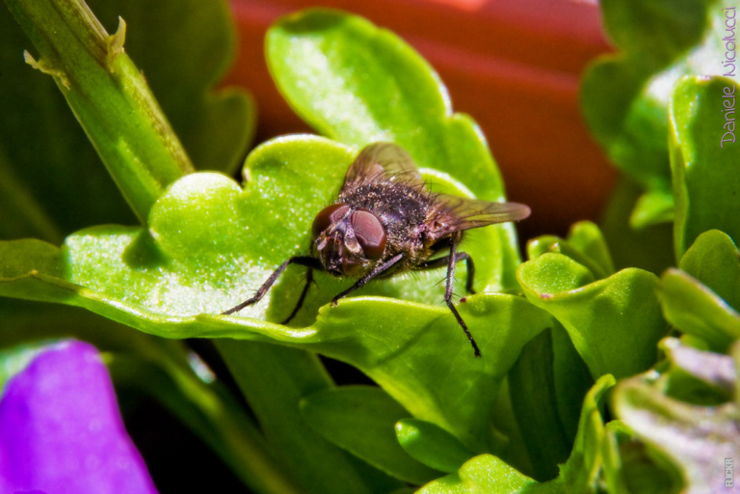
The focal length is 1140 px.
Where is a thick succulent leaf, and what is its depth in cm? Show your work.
Location: (386, 108)
Edges: (286, 17), (517, 249)
Apparent size = √((517 − 286)² + (249 − 17)²) = 327 px
Real size ≈ 1.2 cm
Depth = focal length × real size / apparent size = 1140 × 1.2 / 327 = 4.2 cm
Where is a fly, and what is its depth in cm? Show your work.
Location: (391, 230)
Edges: (226, 311), (527, 206)
Apparent size = √((527 − 226)² + (311 − 206)²) = 319 px
Real size ≈ 1.1 cm
Depth = focal length × real size / apparent size = 1140 × 1.1 / 319 = 3.9 cm
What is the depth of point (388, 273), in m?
0.041
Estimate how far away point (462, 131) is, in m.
0.042
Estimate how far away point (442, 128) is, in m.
0.042
